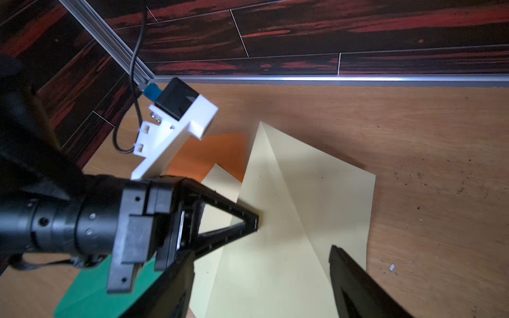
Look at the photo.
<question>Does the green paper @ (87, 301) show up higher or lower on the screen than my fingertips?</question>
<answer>lower</answer>
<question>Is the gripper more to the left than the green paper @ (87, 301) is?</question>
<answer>no</answer>
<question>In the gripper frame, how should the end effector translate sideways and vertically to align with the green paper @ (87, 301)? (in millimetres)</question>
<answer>309 millimetres to the left; 273 millimetres down</answer>
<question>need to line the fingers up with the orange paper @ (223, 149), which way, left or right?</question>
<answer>left</answer>
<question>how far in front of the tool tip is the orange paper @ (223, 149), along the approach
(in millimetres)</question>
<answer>about 302 millimetres</answer>
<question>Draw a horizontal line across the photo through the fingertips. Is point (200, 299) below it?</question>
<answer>yes</answer>
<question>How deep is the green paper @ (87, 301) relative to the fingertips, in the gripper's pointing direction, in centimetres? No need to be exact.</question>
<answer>about 11 centimetres</answer>
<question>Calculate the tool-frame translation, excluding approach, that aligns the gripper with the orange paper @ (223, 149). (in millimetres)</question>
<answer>79 millimetres to the left; 75 millimetres down</answer>
